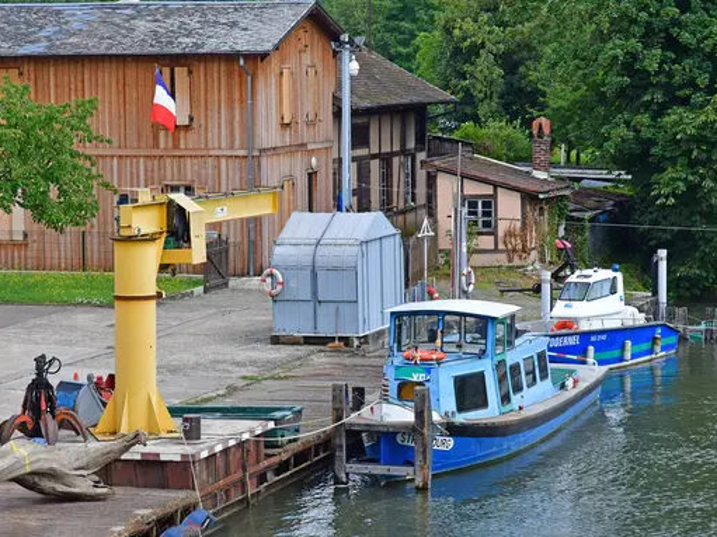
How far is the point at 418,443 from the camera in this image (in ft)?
87.7

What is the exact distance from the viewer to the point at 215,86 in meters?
46.4

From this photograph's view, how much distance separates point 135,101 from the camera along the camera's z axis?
47042 mm

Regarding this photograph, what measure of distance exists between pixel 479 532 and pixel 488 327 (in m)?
5.25

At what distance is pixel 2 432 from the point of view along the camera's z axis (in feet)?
79.9

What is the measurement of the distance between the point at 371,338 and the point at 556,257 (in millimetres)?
18610

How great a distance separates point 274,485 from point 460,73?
50836mm

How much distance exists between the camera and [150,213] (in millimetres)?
24947

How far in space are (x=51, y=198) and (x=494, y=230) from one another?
1552cm

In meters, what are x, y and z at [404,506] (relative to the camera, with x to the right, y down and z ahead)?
(0.77, 3.97, 26.08)

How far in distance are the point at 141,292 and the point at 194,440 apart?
248cm

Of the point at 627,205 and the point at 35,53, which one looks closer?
the point at 35,53

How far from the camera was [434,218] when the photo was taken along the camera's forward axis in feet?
181

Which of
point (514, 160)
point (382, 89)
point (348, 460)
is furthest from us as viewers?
point (514, 160)

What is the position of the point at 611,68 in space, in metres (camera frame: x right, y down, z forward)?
(8.90, -7.07, 55.21)

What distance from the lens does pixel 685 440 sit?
103ft

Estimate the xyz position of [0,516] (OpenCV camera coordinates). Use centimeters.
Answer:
(-495, 344, 2161)

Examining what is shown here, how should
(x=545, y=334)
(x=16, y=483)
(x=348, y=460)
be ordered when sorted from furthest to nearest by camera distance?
1. (x=545, y=334)
2. (x=348, y=460)
3. (x=16, y=483)

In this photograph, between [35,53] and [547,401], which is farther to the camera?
[35,53]

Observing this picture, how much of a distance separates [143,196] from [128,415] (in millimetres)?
3501

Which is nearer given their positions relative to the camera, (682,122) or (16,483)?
(16,483)

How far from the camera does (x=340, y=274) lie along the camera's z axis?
36.9 metres

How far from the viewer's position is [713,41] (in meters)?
52.6
